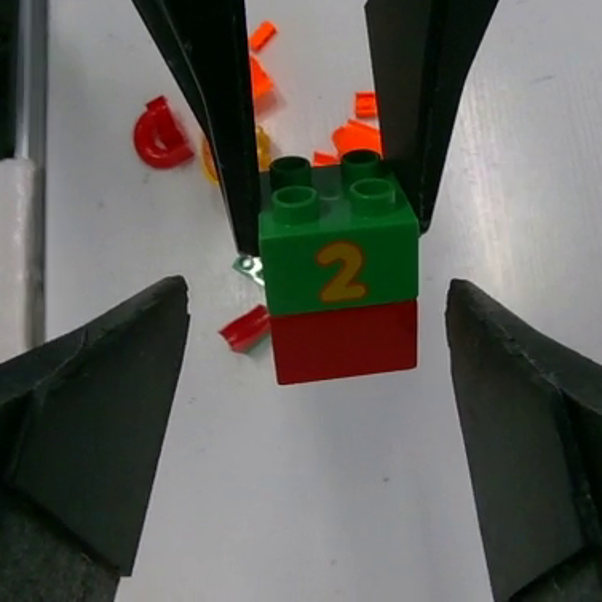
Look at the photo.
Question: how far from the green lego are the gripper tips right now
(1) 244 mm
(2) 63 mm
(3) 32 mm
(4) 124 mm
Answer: 3

